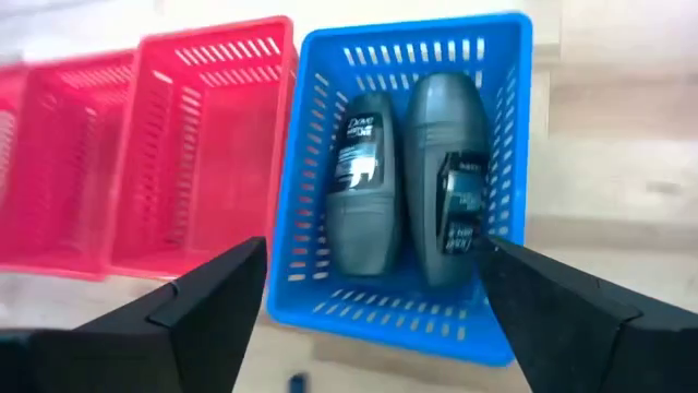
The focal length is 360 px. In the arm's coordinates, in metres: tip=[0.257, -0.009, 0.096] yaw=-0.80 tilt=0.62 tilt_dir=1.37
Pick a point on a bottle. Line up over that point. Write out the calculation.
Bottle: pixel (362, 213)
Where the gripper would land: (423, 251)
Offset right in the picture ≈ -0.027 m
Offset up in the picture ≈ 0.019 m
Picture right, in the arm's axes = (cos(yaw), sin(yaw)) = (cos(-0.80), sin(-0.80)) = (0.697, -0.717)
Picture up, in the arm's axes = (-sin(yaw), cos(yaw)) = (0.717, 0.697)
Move = offset right × picture right + offset up × picture up = -0.027 × (0.697, -0.717) + 0.019 × (0.717, 0.697) = (-0.005, 0.033) m
Goal = tip + move = (0.257, -0.009) + (-0.005, 0.033) = (0.252, 0.024) m
Length of the move = √((-0.005)² + 0.033²) = 0.033 m
Lined up to begin with (within 0.02 m)? 0.033 ≥ 0.02, so no
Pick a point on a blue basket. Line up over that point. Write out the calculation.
Blue basket: pixel (362, 59)
Where the gripper would land: (423, 251)
Offset right in the picture ≈ -0.028 m
Offset up in the picture ≈ 0.104 m
Picture right, in the arm's axes = (cos(yaw), sin(yaw)) = (cos(-0.80), sin(-0.80)) = (0.697, -0.717)
Picture up, in the arm's axes = (-sin(yaw), cos(yaw)) = (0.717, 0.697)
Move = offset right × picture right + offset up × picture up = -0.028 × (0.697, -0.717) + 0.104 × (0.717, 0.697) = (0.055, 0.093) m
Goal = tip + move = (0.257, -0.009) + (0.055, 0.093) = (0.312, 0.084) m
Length of the move = √(0.055² + 0.093²) = 0.108 m
Lined up to begin with (within 0.02 m)? 0.108 ≥ 0.02, so no
